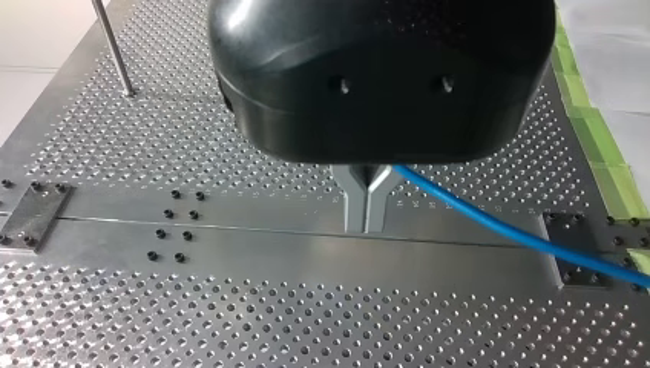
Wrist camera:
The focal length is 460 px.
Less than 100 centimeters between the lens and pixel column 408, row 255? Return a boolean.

true

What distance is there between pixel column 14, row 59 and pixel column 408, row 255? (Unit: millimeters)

about 1929 millimeters

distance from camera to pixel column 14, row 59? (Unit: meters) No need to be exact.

about 1.80 meters

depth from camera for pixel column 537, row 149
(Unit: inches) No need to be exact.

about 25 inches

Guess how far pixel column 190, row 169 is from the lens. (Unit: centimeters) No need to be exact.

about 61 centimeters

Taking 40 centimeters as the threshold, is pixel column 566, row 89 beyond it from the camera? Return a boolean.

true

